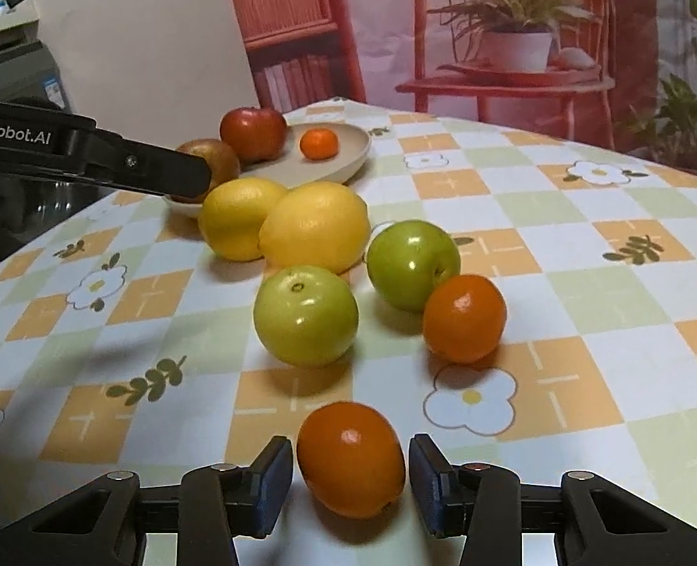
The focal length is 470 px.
* **viewer distance to the spot at pixel <262, 91>:** 88.8 centimetres
* **nearer the camera, the spot at pixel <634, 319> or the spot at pixel <679, 363>:** the spot at pixel <679, 363>
* **the spot at pixel <576, 64> depth value:** 81.3 centimetres
